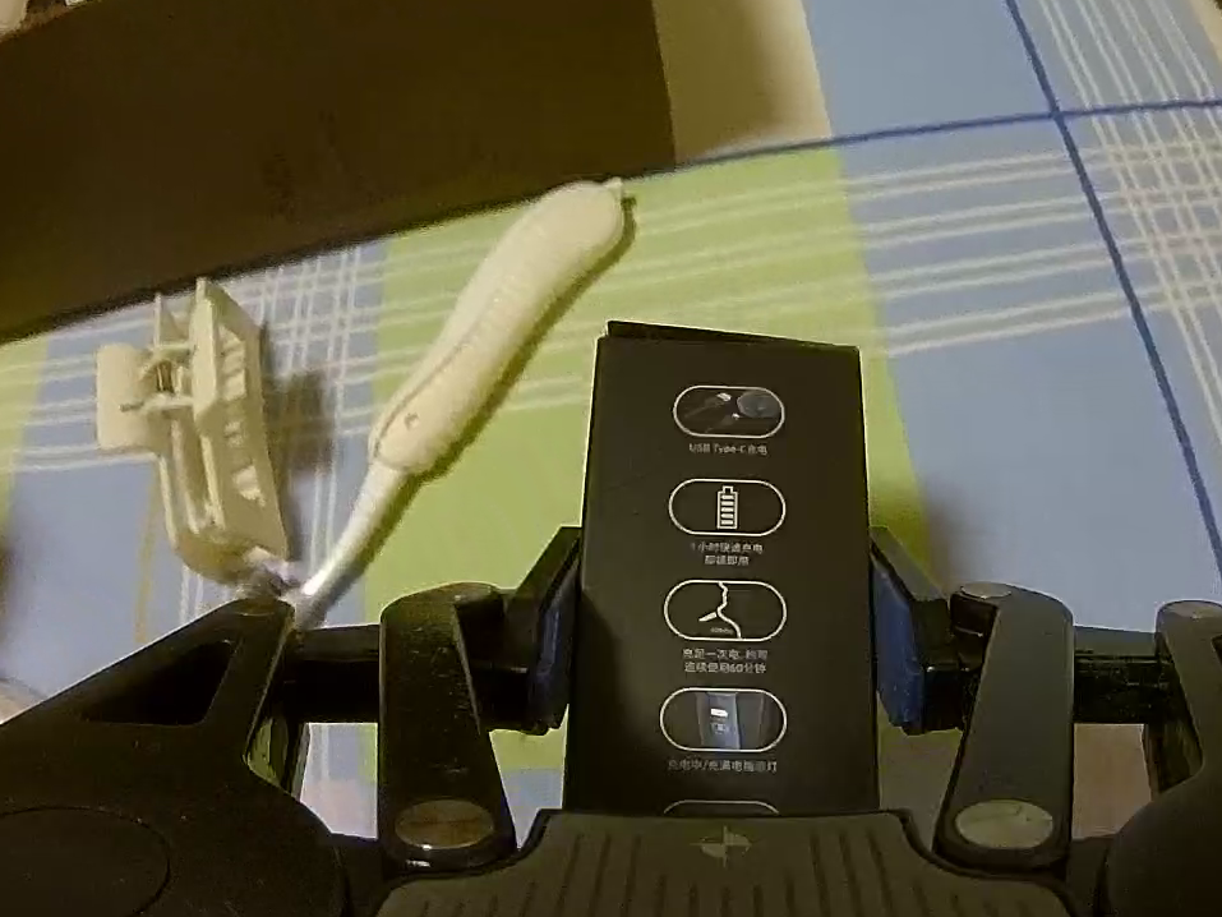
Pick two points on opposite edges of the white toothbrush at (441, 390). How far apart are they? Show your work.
Real size ≈ 2.2 cm
Endpoints: (413, 368), (474, 417)
Size in pixels = √((474 - 413)² + (417 - 368)²) = 78 px
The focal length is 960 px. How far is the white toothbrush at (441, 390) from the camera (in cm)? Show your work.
Distance from the camera = focal length × real size / size in pixels = 960 × 2.2 / 78 = 27.1 cm
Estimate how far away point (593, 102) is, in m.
0.269
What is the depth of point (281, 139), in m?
0.251
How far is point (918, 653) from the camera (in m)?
0.097
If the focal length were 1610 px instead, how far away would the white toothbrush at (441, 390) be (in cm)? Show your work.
Distance from the camera = focal length × real size / size in pixels = 1610 × 2.2 / 78 = 45.4 cm
